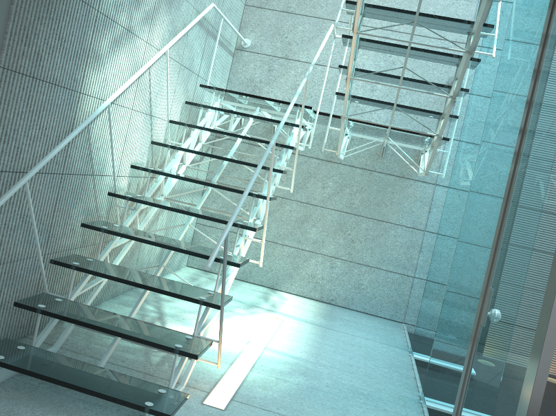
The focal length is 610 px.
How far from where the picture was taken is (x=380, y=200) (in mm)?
5279

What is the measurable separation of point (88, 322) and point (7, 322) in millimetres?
503

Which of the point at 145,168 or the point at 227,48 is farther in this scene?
the point at 227,48

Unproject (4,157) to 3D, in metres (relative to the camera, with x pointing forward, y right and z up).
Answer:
(2.43, -1.11, 0.21)

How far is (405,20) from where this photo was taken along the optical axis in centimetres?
359

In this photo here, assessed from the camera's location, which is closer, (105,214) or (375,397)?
(375,397)

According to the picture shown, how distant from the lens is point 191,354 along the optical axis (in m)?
2.46

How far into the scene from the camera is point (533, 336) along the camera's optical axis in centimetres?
171

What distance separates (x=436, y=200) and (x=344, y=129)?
1.01 m

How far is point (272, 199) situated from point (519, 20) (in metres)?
1.54

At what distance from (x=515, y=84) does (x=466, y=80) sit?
1.59 m

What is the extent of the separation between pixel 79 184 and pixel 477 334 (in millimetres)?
2016

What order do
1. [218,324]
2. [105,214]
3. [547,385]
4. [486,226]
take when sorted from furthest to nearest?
[547,385]
[218,324]
[105,214]
[486,226]

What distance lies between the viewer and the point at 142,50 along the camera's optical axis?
347 centimetres

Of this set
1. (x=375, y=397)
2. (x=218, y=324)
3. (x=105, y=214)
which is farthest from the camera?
(x=218, y=324)

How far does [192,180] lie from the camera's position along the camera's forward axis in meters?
3.40

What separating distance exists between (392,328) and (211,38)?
272 centimetres

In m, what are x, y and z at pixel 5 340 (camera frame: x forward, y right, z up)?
(2.55, -1.14, -0.56)

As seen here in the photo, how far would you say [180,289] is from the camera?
9.17 feet

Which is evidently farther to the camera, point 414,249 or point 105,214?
point 414,249

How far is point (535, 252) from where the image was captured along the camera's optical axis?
6.10 feet

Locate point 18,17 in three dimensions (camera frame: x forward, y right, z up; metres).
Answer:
(2.29, -1.00, 0.74)

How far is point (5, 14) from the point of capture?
222 centimetres
